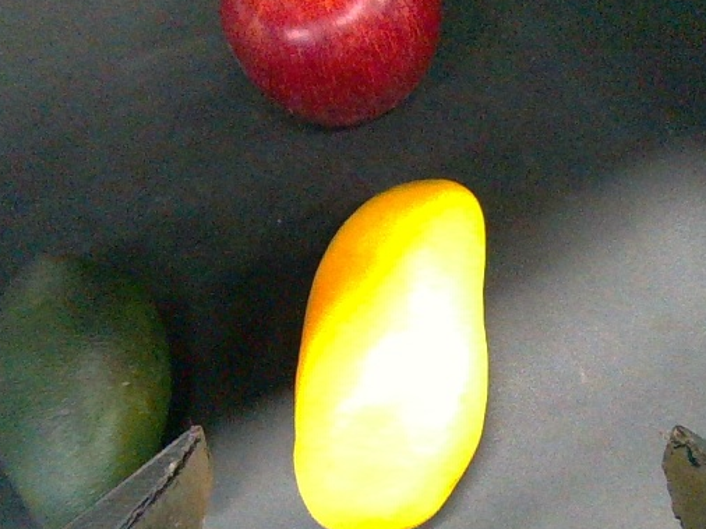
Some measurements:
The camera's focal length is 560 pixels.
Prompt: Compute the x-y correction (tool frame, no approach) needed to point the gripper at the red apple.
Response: left 2.3 centimetres, up 5.9 centimetres

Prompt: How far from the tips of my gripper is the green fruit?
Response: 11.9 centimetres

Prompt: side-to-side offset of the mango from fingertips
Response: left 0.4 centimetres

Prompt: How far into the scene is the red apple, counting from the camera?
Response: 17.3 centimetres

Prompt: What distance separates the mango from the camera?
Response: 15.6 centimetres

